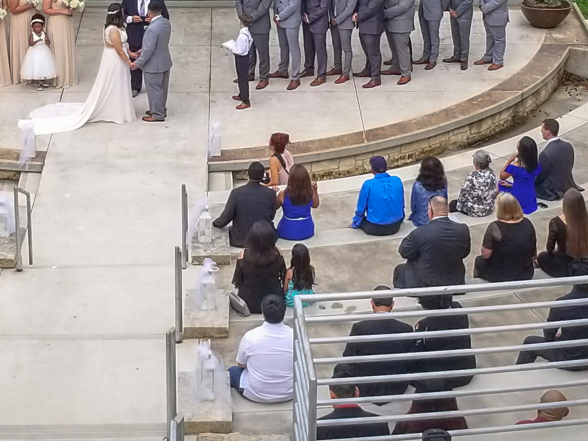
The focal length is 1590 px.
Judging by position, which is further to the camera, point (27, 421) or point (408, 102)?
point (408, 102)

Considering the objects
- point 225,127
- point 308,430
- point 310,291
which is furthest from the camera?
point 225,127

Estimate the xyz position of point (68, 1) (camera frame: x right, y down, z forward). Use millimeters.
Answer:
(-2710, -2637, 18926)

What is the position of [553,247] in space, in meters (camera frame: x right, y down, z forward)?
(2.19, 0.23, 13.93)

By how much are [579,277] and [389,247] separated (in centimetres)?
516

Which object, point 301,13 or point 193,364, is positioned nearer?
point 193,364

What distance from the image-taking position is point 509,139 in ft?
61.2

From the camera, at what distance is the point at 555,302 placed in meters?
11.1

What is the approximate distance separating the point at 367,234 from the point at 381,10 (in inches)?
194

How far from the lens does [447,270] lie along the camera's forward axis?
1285cm

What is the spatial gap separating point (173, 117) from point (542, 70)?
4825mm

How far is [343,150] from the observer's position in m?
17.8

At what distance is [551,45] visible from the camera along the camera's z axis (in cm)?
2105

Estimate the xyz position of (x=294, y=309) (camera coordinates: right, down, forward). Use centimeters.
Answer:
(0, 55, 989)

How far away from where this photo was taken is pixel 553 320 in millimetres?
11699

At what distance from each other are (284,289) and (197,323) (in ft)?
2.58

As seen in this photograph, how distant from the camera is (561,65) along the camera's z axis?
20612mm

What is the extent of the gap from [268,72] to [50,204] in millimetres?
4332

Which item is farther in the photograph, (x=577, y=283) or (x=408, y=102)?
(x=408, y=102)

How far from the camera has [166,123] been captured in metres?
18.3

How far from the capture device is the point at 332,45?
19.9m

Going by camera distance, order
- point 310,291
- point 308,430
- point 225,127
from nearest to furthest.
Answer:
1. point 308,430
2. point 310,291
3. point 225,127

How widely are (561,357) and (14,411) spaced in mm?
4028
